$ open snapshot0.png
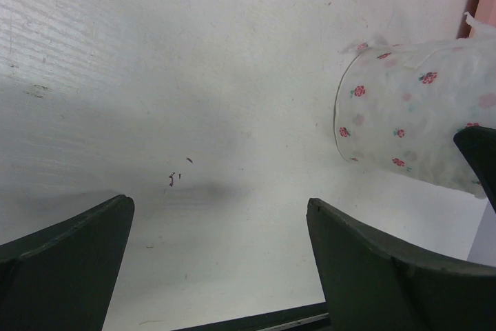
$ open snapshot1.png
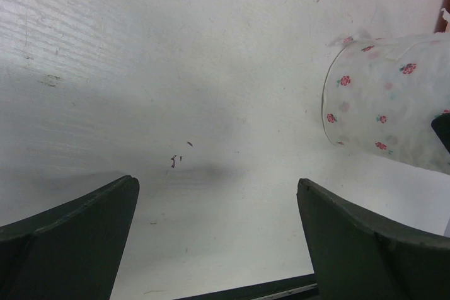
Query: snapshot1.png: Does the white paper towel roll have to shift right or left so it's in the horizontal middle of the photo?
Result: left
